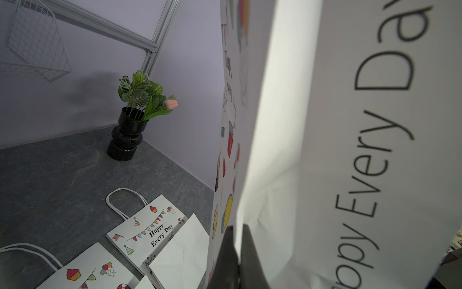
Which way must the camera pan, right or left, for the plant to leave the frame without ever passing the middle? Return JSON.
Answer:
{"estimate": "right"}
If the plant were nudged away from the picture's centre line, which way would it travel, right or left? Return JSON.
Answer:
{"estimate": "left"}
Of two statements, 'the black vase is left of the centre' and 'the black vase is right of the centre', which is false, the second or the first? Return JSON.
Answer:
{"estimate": "the second"}
